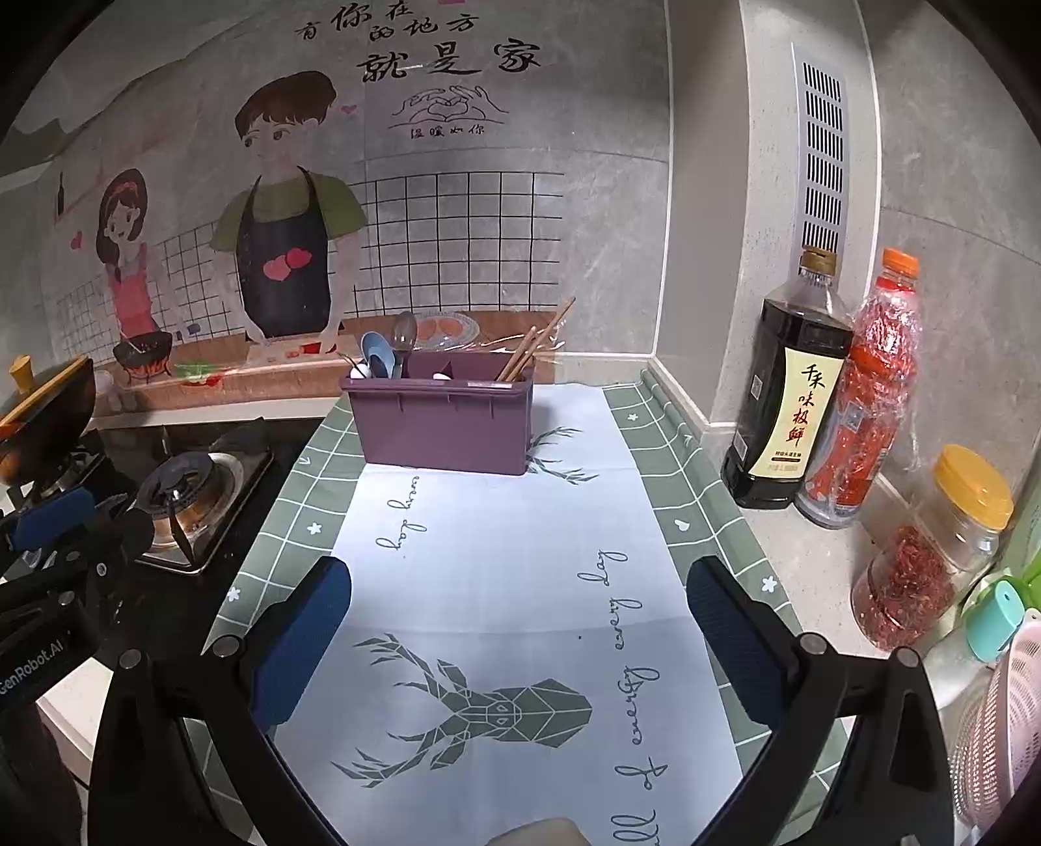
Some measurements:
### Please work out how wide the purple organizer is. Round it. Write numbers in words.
Thirteen centimetres

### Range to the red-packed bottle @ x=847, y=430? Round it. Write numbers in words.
Twenty-nine centimetres

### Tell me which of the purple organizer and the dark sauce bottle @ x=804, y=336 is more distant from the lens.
The purple organizer

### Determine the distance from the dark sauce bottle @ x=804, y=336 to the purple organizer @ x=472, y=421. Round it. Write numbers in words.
Thirty-two centimetres

